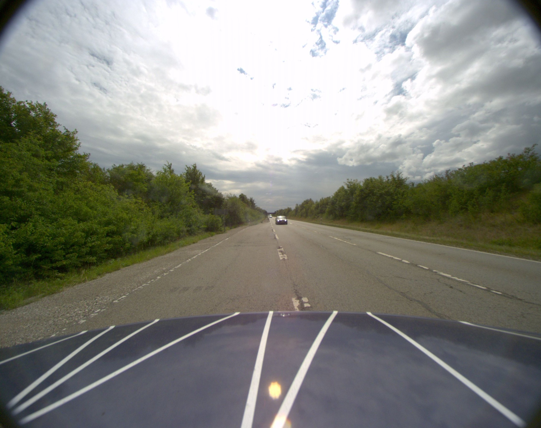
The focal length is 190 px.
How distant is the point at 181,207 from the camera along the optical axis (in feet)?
56.9

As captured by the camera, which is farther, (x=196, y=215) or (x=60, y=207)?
(x=196, y=215)

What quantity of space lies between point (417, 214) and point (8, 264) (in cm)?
2347

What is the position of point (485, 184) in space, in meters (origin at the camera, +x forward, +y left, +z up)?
(12.94, -14.57, 2.14)

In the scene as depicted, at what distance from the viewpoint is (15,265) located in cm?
481

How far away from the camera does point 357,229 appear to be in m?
21.0

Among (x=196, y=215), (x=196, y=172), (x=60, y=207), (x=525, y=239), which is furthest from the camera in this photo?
(x=196, y=172)

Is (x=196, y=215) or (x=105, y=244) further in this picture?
(x=196, y=215)

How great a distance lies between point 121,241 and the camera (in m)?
7.96

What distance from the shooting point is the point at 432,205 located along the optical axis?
15.3 m

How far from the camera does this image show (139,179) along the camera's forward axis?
48.0 ft

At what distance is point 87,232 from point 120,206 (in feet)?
11.3

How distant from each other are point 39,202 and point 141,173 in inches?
390

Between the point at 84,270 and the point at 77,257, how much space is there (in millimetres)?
713

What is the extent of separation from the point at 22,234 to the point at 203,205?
21414 millimetres

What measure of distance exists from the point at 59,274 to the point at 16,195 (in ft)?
8.65

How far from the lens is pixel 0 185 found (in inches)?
217

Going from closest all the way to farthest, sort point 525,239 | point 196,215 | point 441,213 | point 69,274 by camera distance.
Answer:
point 69,274 → point 525,239 → point 441,213 → point 196,215

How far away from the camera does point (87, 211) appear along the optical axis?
755 cm

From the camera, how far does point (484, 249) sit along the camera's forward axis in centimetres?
861

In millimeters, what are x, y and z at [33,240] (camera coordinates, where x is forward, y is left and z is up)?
(5066, 6357, -650)

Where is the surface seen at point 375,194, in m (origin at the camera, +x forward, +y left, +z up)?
(23.19, -12.66, 2.69)

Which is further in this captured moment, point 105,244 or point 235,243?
point 235,243
